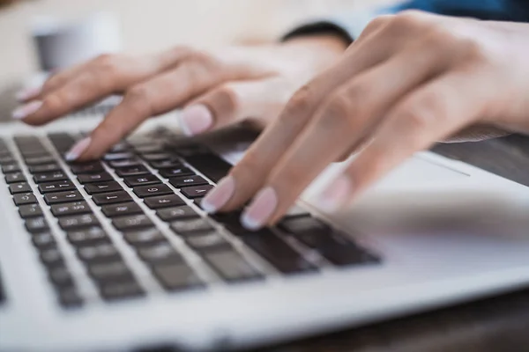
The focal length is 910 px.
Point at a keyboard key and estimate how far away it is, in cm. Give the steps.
Location: (231, 266)
Opposite edges: (204, 254), (258, 277)
Span in pixels = √((258 − 204)² + (277 − 254)²) = 59 px
Physical span ≈ 2.1 cm
Distance = focal length × physical span / span in pixels = 910 × 2.1 / 59 = 32.4 cm
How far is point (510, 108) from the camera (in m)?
0.385
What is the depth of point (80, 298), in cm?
30.1
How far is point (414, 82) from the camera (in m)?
0.385
